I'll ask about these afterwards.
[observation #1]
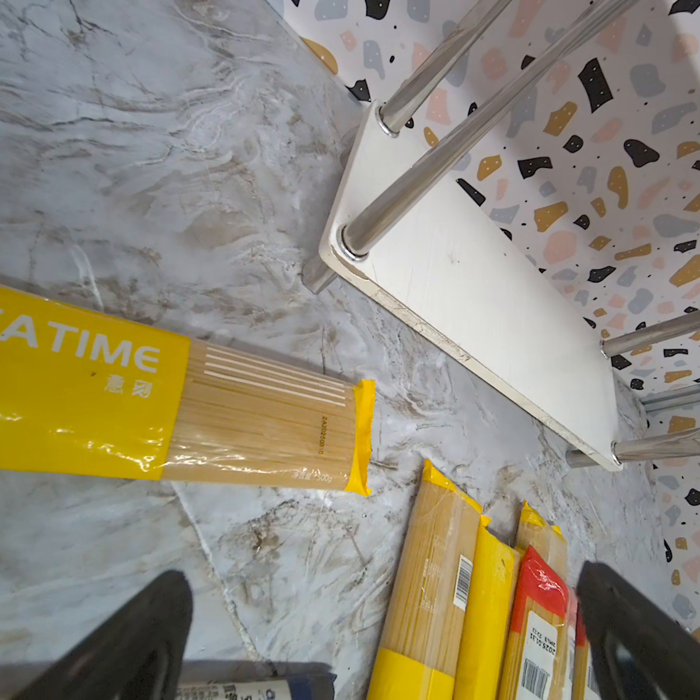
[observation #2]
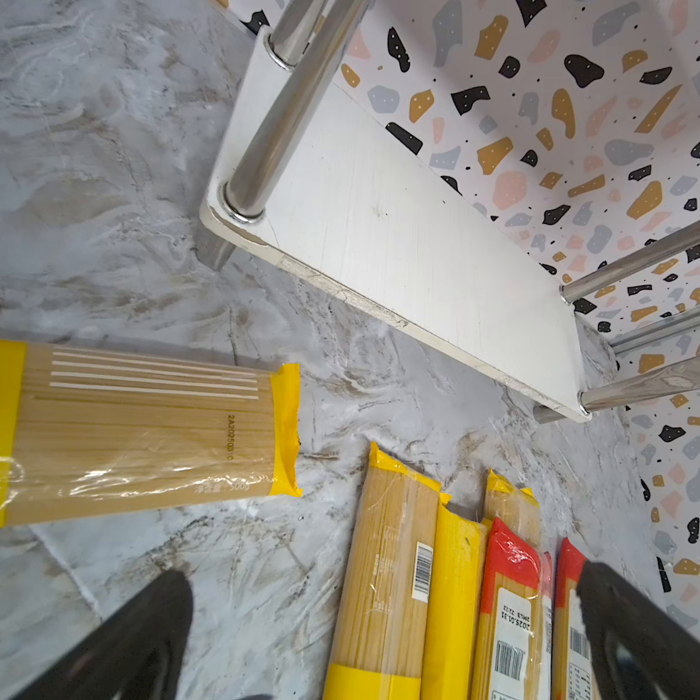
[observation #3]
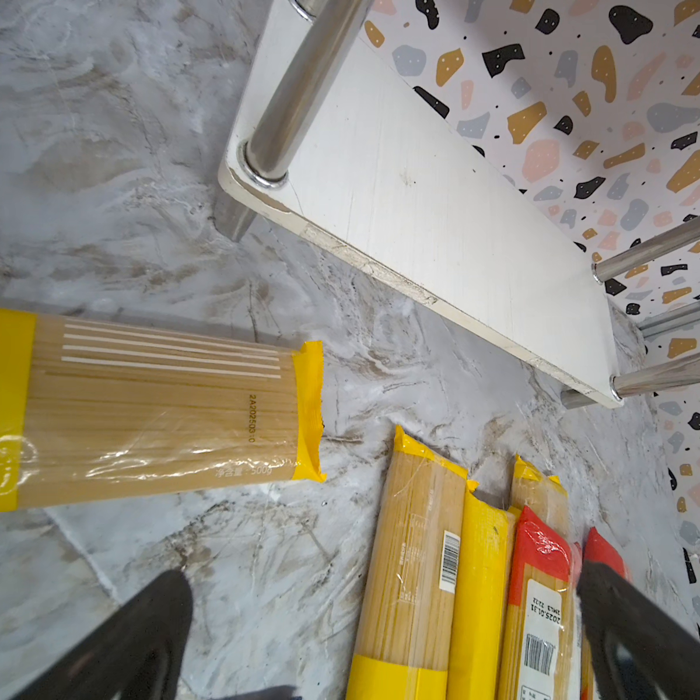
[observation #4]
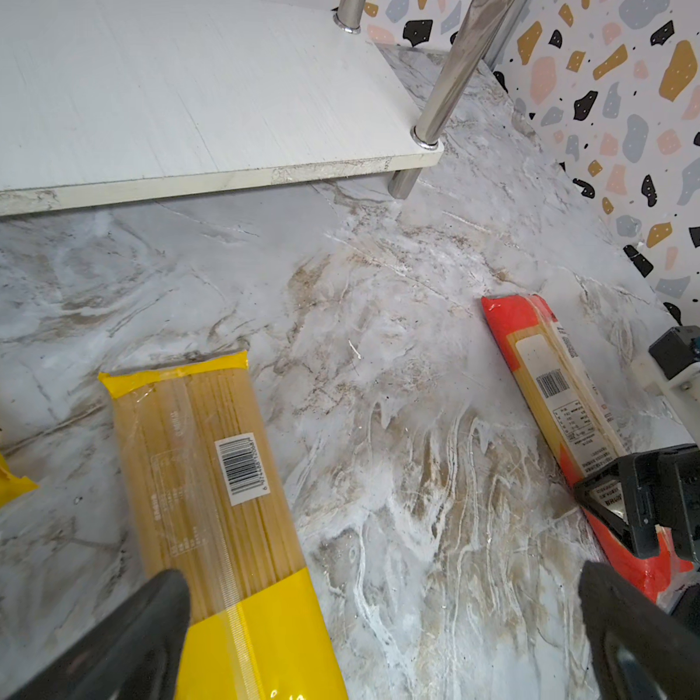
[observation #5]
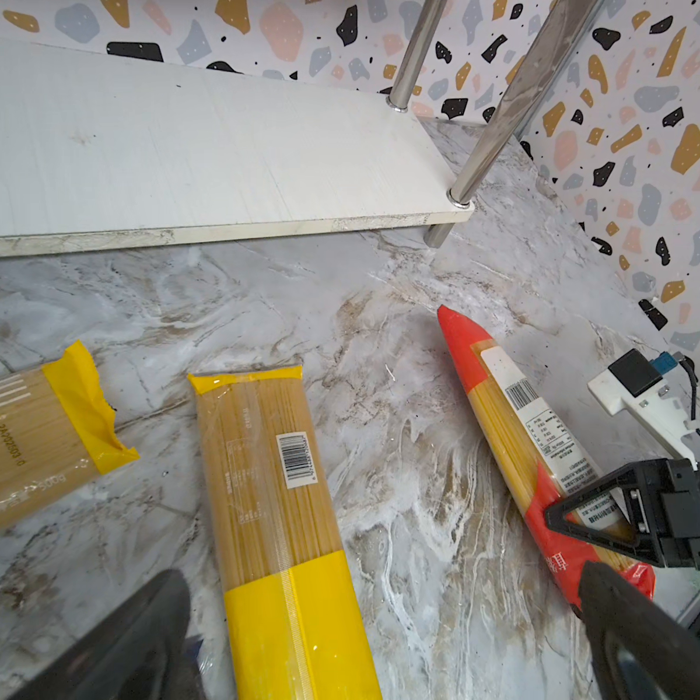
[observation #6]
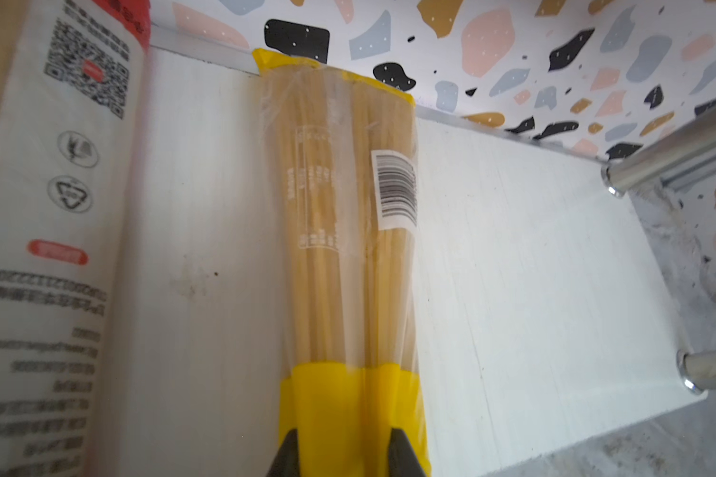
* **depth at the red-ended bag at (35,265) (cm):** 8.5
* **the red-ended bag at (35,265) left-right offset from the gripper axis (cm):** 8.3 to the left
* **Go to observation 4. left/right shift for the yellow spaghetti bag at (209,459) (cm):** 10.4 to the left
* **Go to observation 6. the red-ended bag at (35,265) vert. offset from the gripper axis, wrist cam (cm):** 5.1 up
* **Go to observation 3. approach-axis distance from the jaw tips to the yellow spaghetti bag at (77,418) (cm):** 9.3
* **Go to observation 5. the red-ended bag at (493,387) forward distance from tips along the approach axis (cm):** 25.0
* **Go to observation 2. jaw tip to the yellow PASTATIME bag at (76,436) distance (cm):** 18.8
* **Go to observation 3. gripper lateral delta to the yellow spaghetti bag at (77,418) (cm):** 14.1 to the left
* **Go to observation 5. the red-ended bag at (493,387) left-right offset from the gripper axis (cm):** 10.1 to the right
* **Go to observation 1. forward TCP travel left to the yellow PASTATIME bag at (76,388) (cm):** 12.0
